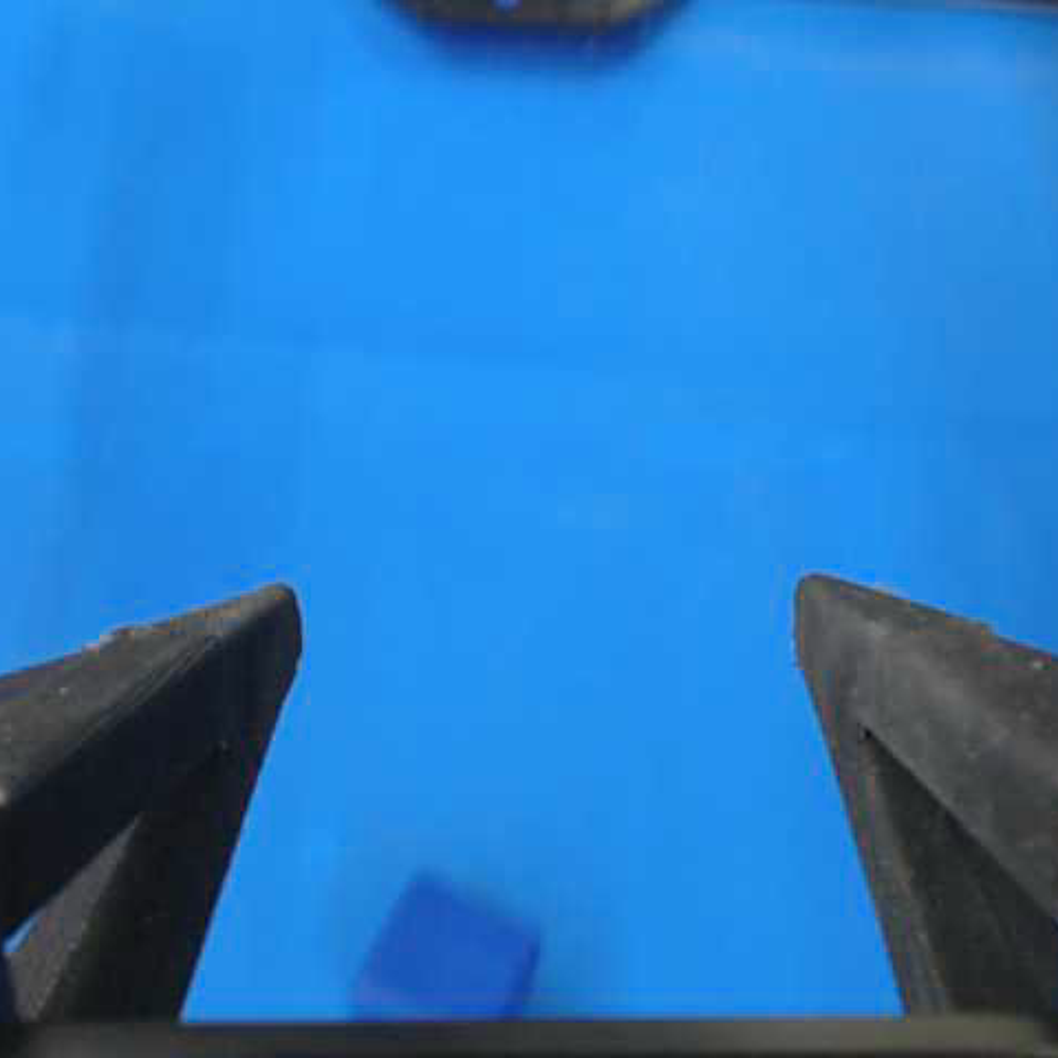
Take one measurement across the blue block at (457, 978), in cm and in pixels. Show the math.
Physical span ≈ 4.1 cm
Endpoints: (377, 938), (519, 1009)
Apparent span = √((519 - 377)² + (1009 - 938)²) = 159 px
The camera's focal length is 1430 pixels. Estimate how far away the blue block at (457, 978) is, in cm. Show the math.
Depth = focal length × physical span / apparent span = 1430 × 4.1 / 159 = 36.9 cm
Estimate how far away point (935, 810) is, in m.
0.127
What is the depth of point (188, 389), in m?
0.518
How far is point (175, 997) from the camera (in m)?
0.130
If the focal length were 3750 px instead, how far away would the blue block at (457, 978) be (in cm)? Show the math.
Depth = focal length × physical span / apparent span = 3750 × 4.1 / 159 = 96.7 cm
